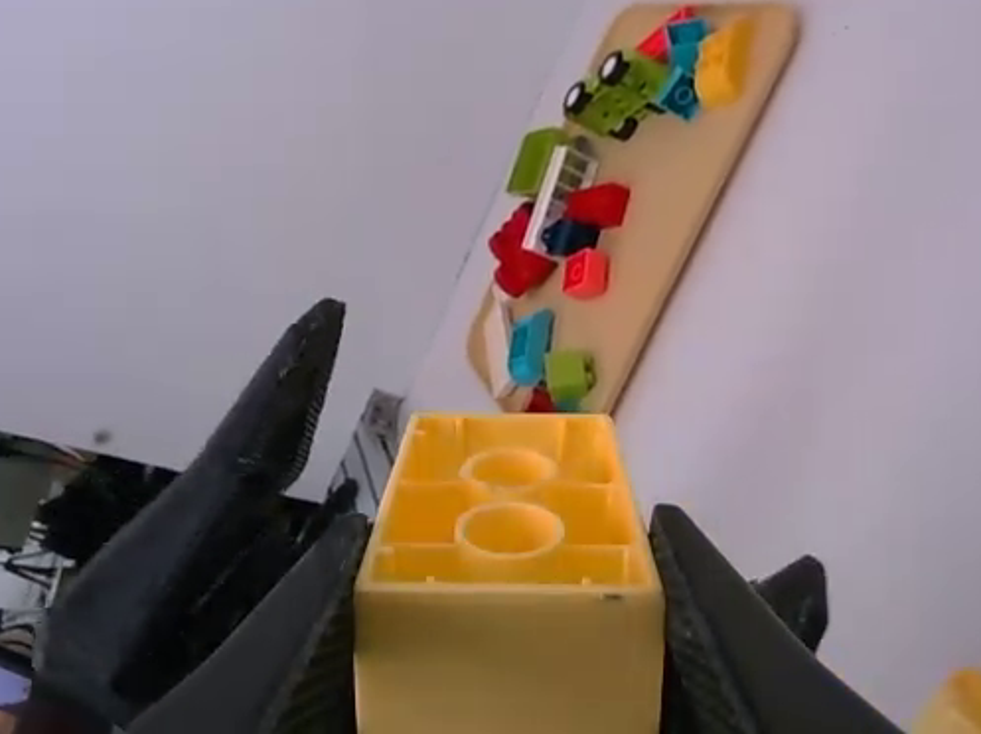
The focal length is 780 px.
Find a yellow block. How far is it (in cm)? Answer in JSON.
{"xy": [512, 596], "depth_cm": 7.5}
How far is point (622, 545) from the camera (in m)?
0.089
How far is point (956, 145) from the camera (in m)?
0.383
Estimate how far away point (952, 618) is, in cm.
31.1
